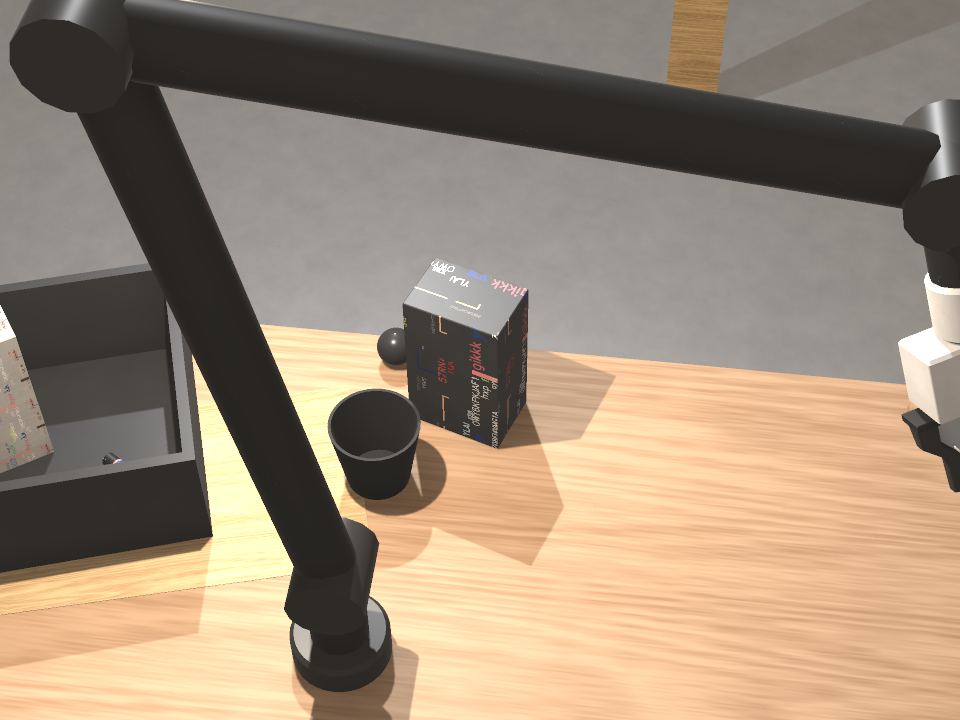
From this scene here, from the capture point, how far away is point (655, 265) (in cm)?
296.1

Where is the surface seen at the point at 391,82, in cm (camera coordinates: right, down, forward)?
(-5.3, -16.6, 96.1)

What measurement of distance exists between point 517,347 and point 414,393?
4.84 inches

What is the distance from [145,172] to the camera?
100.1 cm

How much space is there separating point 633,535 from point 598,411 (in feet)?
0.511

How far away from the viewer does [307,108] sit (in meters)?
0.975

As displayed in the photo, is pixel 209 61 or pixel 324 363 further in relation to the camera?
pixel 324 363

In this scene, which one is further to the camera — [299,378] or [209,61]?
[299,378]

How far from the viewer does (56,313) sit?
5.326 feet

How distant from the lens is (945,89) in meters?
3.288

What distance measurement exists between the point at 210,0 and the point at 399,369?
6.763 ft

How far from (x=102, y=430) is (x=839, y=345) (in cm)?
157.8

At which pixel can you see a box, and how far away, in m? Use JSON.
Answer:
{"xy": [466, 351], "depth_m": 1.516}

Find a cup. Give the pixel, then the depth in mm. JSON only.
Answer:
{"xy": [375, 436], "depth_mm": 1589}

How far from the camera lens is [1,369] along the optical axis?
1493mm

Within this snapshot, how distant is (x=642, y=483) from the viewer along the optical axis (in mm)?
1575

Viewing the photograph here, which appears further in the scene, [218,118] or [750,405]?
[218,118]

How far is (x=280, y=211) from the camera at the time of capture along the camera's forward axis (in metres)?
3.065

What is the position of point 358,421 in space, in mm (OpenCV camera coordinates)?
(-119, 60, 1570)
